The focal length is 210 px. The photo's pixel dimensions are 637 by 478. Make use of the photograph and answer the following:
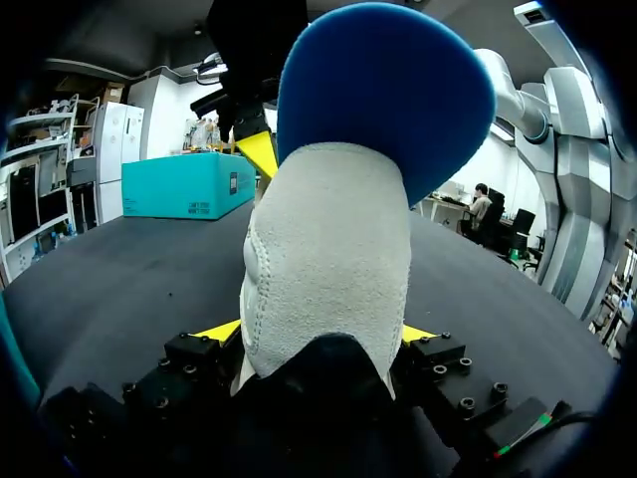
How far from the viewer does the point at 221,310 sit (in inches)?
6.14

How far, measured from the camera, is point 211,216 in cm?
39.2

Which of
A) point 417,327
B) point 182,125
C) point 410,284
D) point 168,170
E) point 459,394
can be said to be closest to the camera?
point 459,394

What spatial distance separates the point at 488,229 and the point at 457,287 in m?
3.214

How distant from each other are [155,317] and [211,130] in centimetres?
355.3

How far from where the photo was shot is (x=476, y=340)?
0.136m

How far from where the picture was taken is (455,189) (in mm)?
3089

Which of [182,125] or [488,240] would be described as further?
[182,125]

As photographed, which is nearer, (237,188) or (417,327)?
(417,327)

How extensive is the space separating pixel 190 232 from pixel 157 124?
138.76 inches

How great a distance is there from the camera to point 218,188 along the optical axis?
15.40 inches

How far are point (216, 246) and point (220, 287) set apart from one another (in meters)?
0.112

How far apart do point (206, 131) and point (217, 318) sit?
11.809 ft

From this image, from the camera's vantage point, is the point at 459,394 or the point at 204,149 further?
the point at 204,149

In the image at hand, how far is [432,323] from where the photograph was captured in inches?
6.41

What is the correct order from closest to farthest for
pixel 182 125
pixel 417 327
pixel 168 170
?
pixel 417 327
pixel 168 170
pixel 182 125

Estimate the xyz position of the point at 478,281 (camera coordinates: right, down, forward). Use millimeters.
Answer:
(251, 58, 252)

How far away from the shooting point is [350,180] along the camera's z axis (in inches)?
2.34

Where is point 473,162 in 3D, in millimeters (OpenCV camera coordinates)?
(3032, -1569, 3006)

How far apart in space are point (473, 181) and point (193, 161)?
4.431 meters

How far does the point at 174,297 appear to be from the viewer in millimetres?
156

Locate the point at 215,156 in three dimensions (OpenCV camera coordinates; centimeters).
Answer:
(-19.7, -17.0, 35.2)

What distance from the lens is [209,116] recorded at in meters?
2.627
